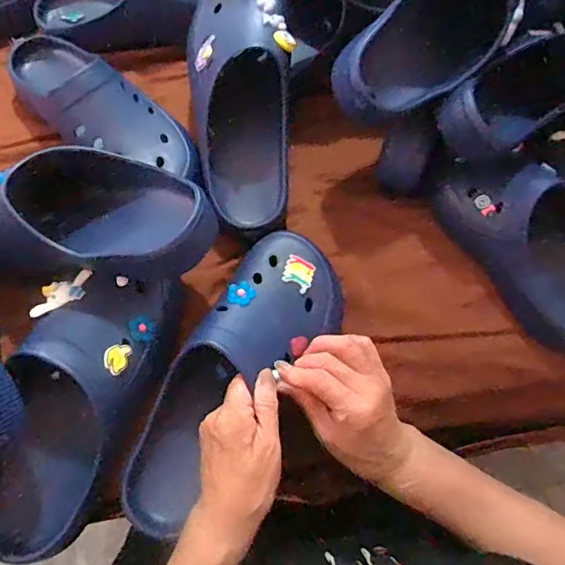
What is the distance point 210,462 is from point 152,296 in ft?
0.540

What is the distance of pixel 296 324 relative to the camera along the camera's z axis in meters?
0.452

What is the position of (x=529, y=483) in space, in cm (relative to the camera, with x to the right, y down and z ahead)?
(51.1, 41.6, 110.4)

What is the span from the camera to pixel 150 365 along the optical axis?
441mm

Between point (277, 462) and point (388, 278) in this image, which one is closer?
point (277, 462)

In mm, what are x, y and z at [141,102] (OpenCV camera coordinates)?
(-159, -204, 535)

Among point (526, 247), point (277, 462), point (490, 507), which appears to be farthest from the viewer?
point (526, 247)

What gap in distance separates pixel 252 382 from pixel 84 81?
1.191 feet

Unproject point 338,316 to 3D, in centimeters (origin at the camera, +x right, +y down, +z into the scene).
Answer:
(5.3, 3.2, 48.6)

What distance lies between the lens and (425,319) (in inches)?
20.51

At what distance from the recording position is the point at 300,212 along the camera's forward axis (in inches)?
21.43

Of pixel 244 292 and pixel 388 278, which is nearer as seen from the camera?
pixel 244 292

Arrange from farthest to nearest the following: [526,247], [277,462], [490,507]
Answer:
[526,247] > [490,507] > [277,462]

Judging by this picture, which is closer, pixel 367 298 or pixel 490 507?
pixel 490 507

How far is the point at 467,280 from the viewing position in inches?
21.18

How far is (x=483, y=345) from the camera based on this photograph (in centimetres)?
51.1

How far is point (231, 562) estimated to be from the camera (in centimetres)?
36.4

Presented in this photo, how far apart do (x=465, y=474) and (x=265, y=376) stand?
0.185 meters

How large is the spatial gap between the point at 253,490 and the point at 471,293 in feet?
1.016

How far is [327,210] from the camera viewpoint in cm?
53.8

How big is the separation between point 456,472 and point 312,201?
0.963 ft

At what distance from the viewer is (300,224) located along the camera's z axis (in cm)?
54.3

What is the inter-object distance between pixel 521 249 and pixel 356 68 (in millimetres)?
234
